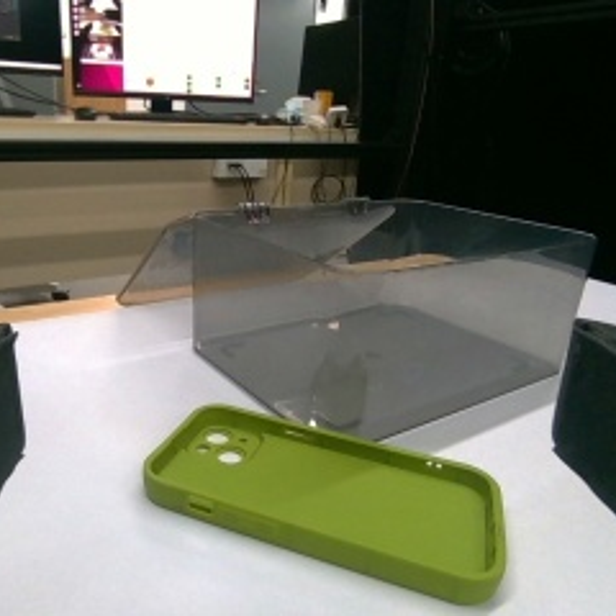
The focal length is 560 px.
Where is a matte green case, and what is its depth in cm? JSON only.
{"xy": [386, 509], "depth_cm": 24.7}
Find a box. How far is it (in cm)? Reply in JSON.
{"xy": [386, 309], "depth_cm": 26.9}
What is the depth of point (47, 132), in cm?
136.6
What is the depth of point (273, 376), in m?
0.318
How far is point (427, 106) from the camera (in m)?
1.485
